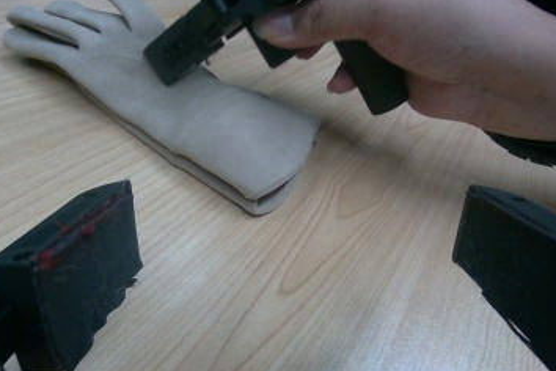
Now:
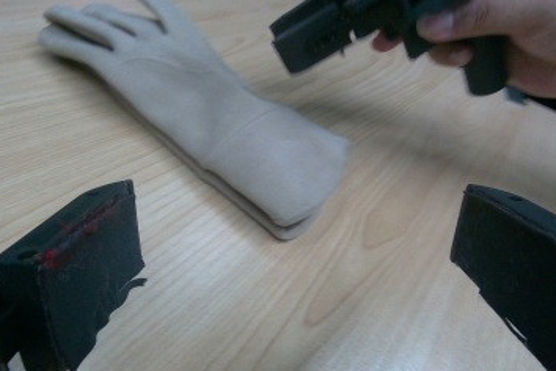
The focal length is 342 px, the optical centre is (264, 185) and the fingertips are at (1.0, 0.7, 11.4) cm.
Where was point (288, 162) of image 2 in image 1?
[255, 138]
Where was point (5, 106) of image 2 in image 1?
out of view
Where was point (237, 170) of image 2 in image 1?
[205, 149]
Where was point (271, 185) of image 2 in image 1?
[240, 163]
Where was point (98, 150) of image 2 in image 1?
[68, 144]
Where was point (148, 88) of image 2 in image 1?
[115, 83]
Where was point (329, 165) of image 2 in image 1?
[296, 140]
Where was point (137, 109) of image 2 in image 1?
[106, 103]
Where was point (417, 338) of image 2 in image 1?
[392, 298]
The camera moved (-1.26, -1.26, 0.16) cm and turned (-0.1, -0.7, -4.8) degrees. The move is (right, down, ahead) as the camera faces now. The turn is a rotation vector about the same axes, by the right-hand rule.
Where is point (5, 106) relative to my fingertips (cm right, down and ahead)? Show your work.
Same point in image 1: out of view, so can't triangulate
Depth by eye ≈ 20.6 cm
Right of the camera ≈ -15.8 cm
Down from the camera ≈ -4.9 cm
From the fingertips = (right, down, depth) - fingertips = (-15.8, -4.9, 20.6) - (1.0, 0.7, 11.4) = (-16.8, -5.6, 9.2) cm
Is that point where the fingertips would close? no
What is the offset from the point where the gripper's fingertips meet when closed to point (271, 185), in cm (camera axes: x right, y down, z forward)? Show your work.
Same point in image 1: (240, 163)
Lens distortion: small
Corrected for the turn = (240, 163) rotated by (0.1, 0.7, 4.8) degrees = (246, 161)
Shift in x = 246 - 271 = -25 px
Pixels from centre = 246 - 264 = -18 px
Depth = (focal length · move right - pixels from centre · move ahead) / shift = (342 · (-1.26) - (-18) · 0.16) / (-25) = (-430.92 - (-2.88)) / (-25) = -428.04 / (-25) = 17.1 cm
Right of the camera = (x - centre x) · depth / focal length = (271 - 264) · 17.1 / 342 = 0.4 cm
Down from the camera = (y - centre y) · depth / focal length = (185 - 185) · 17.1 / 342 = 0.0 cm
From the fingertips = (right, down, depth) - fingertips = (0.4, 0.0, 17.1) - (1.0, 0.7, 11.4) = (-0.6, -0.7, 5.7) cm
Is that point where the fingertips would close? no
